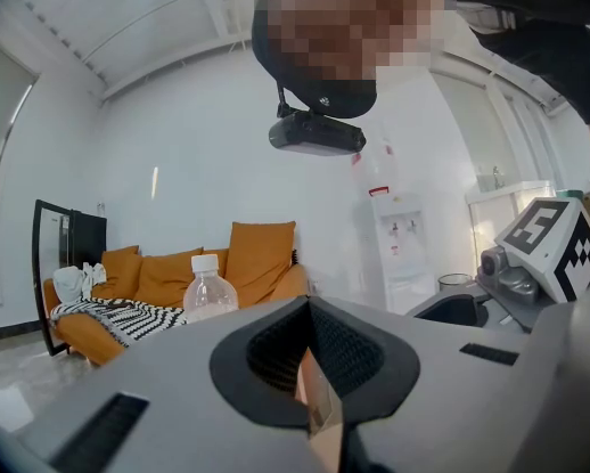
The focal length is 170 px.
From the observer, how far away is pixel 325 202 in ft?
3.735

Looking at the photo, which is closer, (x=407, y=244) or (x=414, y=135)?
(x=407, y=244)

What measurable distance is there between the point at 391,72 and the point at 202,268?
2.206m

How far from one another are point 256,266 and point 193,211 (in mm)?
704

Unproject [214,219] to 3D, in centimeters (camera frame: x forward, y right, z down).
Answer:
(118.1, -58.0, -11.5)

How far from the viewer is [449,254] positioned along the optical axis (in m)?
1.072

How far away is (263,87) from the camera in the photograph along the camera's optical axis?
1194 mm

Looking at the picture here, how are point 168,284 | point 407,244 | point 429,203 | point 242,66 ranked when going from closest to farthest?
point 407,244 < point 168,284 < point 429,203 < point 242,66

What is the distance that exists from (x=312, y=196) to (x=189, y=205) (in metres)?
0.932

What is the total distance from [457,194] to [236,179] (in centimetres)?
180.6

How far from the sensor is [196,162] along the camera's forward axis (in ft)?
3.961

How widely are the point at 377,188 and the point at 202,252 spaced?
113.6cm

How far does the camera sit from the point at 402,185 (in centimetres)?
110.0

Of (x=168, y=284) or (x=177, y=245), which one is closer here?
(x=168, y=284)

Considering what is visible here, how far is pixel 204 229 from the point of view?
3.879 feet

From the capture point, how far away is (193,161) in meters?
1.209

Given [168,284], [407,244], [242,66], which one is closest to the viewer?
[407,244]

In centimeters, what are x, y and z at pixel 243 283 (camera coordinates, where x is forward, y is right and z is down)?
(90.8, -27.9, 25.4)

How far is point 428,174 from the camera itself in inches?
42.98

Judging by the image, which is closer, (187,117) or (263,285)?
(263,285)

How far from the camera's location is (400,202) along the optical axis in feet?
2.620

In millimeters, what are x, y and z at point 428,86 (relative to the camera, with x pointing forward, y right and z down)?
(1100, 1411, -1565)

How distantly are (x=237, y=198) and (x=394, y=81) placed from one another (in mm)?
1851
